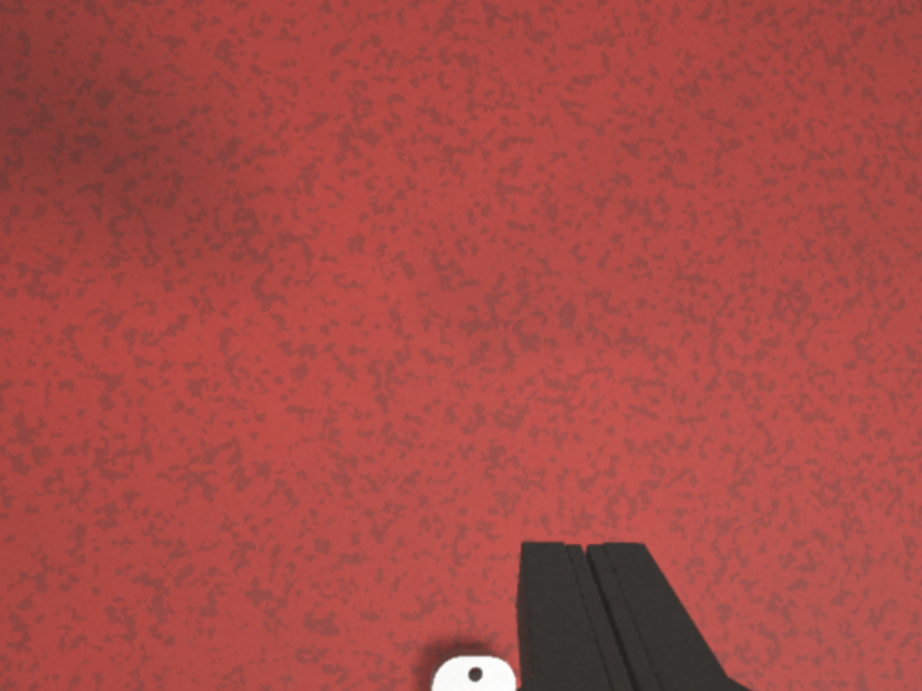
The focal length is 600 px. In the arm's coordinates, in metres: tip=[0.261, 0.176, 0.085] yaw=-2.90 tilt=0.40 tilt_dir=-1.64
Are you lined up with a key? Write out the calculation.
Key: pixel (465, 690)
Where the gripper would land: (478, 473)
Error right in the picture ~ -0.003 m
Error up in the picture ~ -0.051 m
Picture right, in the arm's axes = (cos(yaw), sin(yaw)) = (cos(-2.90), sin(-2.90)) = (-0.971, -0.239)
Picture up, in the arm's axes = (-sin(yaw), cos(yaw)) = (0.239, -0.971)
Move = error right * picture right + error up * picture up = -0.003 * (-0.971, -0.239) + (-0.051) * (0.239, -0.971) = (-0.009, 0.050) m
Target = tip + move = (0.261, 0.176) + (-0.009, 0.050) = (0.252, 0.226) m
Distance to move = sqrt((-0.009)**2 + 0.050**2) = 0.051 m
Lined up (within 0.02 m)? 0.051 >= 0.02, so no
